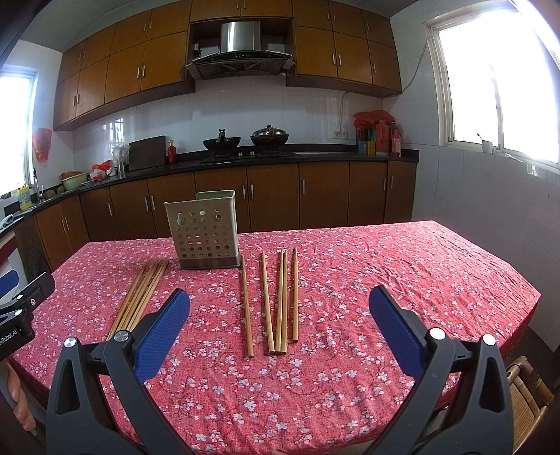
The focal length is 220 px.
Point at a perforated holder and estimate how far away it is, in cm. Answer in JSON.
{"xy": [203, 225], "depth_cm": 38.3}
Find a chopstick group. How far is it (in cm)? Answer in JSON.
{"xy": [137, 299], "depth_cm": 30.4}
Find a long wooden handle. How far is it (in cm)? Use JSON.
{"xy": [265, 280], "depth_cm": 37.1}
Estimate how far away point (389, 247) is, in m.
0.48
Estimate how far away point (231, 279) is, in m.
0.38
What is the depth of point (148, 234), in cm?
150.4
